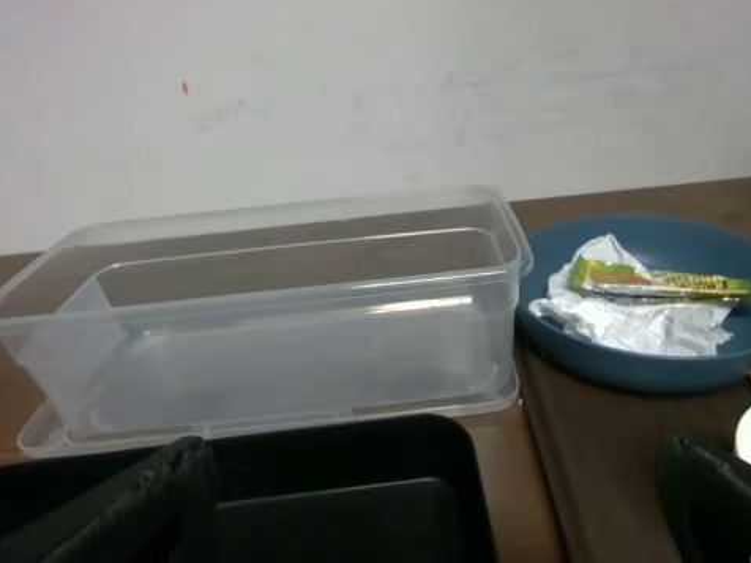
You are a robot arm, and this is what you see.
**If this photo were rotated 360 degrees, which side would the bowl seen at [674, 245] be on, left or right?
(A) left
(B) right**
B

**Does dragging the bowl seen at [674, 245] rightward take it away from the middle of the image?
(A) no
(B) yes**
B

